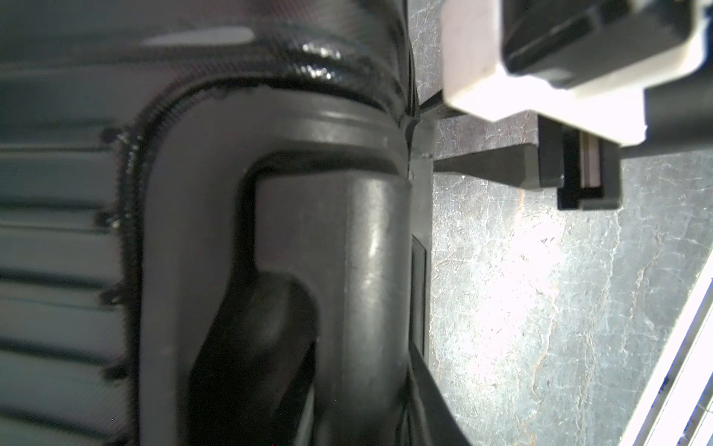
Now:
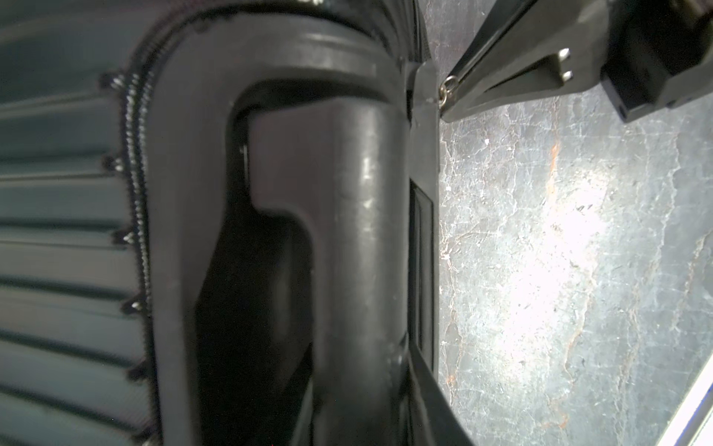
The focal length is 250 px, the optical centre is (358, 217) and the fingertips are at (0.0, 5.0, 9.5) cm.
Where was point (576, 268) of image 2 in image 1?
[541, 295]
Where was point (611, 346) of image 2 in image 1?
[572, 368]
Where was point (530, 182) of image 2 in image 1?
[501, 215]
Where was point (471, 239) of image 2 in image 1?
[449, 266]
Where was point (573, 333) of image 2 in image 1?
[539, 356]
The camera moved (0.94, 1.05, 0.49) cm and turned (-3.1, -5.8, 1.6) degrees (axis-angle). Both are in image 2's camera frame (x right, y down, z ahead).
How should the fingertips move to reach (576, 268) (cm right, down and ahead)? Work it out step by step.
In image 1: (541, 295)
Lens distortion: small, but non-square pixels can throw off triangulation
Depth by eye ≈ 22.5 cm
Right of the camera ≈ 19.7 cm
Down from the camera ≈ 4.3 cm
From the fingertips = (right, down, depth) − fingertips = (19.7, 4.3, 22.5) − (0.0, 5.0, 9.5) = (19.7, -0.7, 13.0) cm
If I closed now, would that point be between the fingertips? no
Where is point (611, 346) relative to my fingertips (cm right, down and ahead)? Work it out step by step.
In image 1: (572, 368)
Lens distortion: small, but non-square pixels can throw off triangulation
Depth by eye ≈ 22.2 cm
Right of the camera ≈ 22.6 cm
Down from the camera ≈ 10.8 cm
From the fingertips = (right, down, depth) − fingertips = (22.6, 10.8, 22.2) − (0.0, 5.0, 9.5) = (22.6, 5.8, 12.7) cm
If I closed now, would that point be between the fingertips? no
